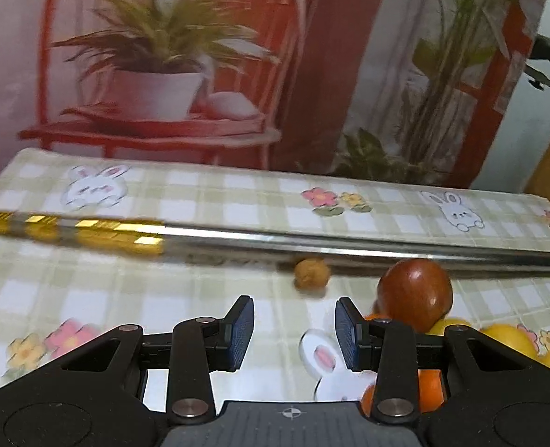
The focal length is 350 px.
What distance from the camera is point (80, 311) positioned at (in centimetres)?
23.1

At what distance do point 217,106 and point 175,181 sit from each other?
21.0 centimetres

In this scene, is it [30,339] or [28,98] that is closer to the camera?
[30,339]

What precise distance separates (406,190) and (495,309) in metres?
0.210

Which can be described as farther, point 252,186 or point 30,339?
point 252,186

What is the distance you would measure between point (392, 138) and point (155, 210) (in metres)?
0.481

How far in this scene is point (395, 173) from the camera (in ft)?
2.244

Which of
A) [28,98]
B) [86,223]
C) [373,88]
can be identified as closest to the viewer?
[86,223]

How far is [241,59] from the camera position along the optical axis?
0.487 meters

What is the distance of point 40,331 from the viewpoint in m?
0.208

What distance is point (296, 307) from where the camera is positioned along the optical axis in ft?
0.902

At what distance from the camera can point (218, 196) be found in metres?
0.368

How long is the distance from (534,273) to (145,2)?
63.8 cm

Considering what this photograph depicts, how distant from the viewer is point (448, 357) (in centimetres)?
8.2

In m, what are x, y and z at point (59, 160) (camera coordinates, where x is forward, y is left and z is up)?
(0.374, 0.271, 0.078)

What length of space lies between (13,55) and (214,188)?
404 mm

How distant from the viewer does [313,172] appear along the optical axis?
65.8 cm

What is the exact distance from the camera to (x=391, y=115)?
1.958 feet

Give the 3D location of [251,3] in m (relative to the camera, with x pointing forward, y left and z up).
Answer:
(0.427, 0.037, 0.315)

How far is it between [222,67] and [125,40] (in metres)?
0.156

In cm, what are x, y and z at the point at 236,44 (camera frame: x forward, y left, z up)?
(46.7, 6.0, 26.4)

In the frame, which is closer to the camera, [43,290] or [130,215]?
[43,290]

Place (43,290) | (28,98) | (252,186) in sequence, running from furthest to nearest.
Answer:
(28,98) > (252,186) > (43,290)
